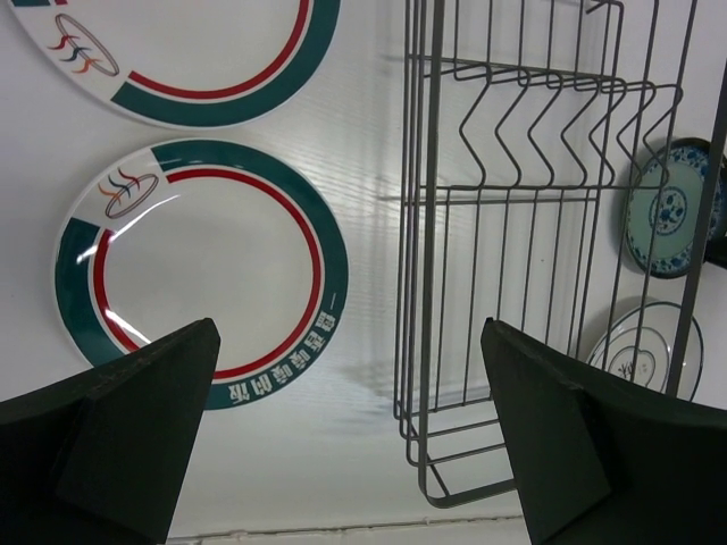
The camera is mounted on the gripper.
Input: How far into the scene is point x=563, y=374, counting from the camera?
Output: 4 inches.
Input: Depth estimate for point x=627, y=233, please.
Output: 19 inches.
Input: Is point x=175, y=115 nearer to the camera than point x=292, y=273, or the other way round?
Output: Point x=175, y=115.
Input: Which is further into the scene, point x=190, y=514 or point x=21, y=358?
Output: Point x=190, y=514.
